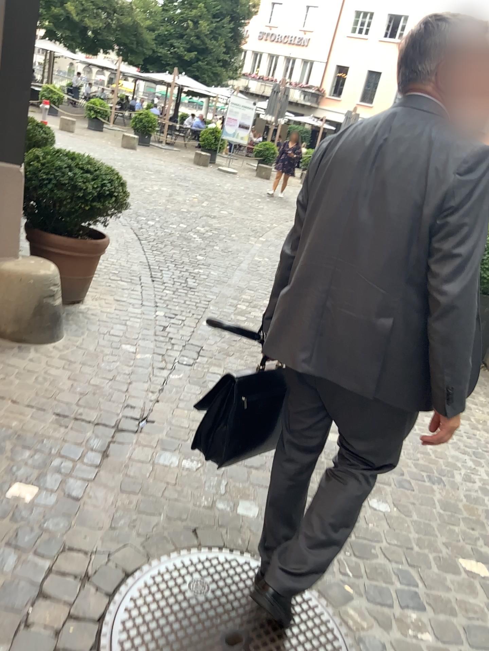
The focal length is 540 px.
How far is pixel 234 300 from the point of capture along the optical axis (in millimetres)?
4609

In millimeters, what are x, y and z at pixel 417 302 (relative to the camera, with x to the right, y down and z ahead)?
(402, -37, 1255)

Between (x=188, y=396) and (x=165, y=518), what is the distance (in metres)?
1.02

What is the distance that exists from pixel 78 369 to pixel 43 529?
1.23 meters

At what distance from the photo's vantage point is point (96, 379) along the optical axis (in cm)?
283

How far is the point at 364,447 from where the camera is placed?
149 centimetres

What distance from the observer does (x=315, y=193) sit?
1.37 meters

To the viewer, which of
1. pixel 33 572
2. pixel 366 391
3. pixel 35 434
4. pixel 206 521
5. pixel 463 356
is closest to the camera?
pixel 463 356

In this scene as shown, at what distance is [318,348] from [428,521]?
4.14 feet

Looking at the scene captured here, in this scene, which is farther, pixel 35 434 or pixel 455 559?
pixel 35 434

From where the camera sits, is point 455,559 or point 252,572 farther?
point 455,559

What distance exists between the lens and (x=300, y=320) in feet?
4.56

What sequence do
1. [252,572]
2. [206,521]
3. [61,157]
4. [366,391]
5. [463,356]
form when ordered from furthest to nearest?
[61,157] → [206,521] → [252,572] → [366,391] → [463,356]

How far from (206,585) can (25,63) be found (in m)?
2.52

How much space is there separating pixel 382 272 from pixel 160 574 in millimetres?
1153

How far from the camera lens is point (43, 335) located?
3.02m

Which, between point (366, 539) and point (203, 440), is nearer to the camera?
point (203, 440)

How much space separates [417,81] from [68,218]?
2762 mm

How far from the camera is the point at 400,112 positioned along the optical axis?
1264 mm

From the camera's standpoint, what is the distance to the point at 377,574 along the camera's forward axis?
1882 mm

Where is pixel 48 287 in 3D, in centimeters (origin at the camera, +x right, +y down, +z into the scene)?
(-107, -17, 298)

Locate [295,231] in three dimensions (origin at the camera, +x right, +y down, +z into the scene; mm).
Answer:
(141, -237, 1475)

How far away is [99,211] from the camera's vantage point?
11.6 feet
